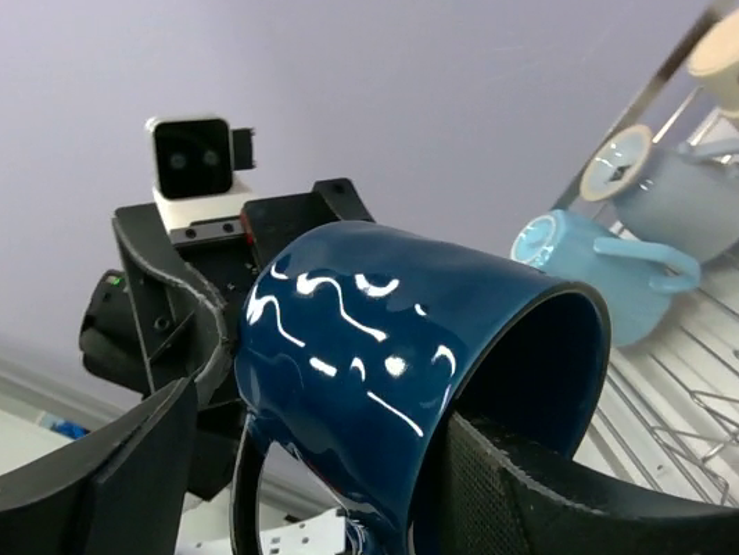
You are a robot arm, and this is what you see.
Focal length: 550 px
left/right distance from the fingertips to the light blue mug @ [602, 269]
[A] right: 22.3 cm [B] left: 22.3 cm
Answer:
[A] right: 22.3 cm
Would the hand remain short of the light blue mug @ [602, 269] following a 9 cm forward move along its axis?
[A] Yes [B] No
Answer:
[A] Yes
